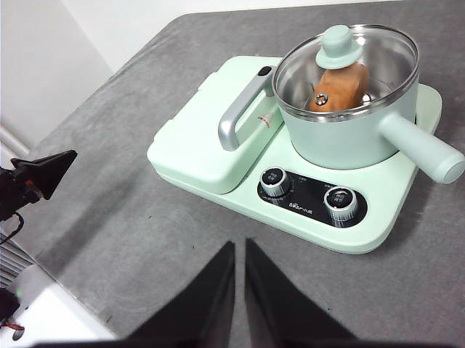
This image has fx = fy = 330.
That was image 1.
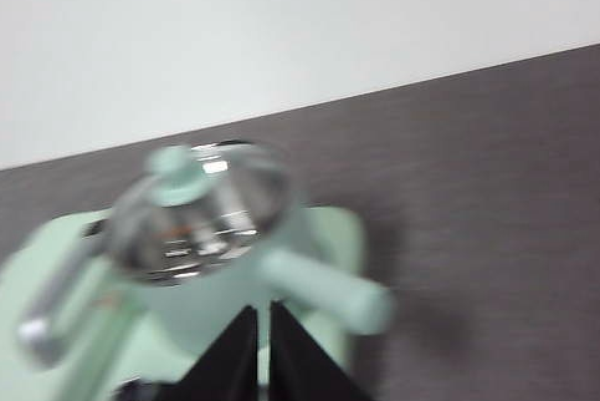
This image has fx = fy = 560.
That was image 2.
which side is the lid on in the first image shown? Right
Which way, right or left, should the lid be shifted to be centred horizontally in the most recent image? Right
